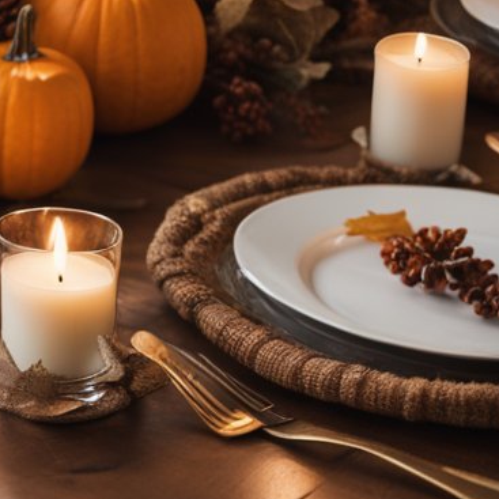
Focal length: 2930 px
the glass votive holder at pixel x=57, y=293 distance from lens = 56in
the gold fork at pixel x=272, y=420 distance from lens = 56in
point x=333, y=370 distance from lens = 56in
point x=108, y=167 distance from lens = 67in
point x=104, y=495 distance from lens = 53in
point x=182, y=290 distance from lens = 59in
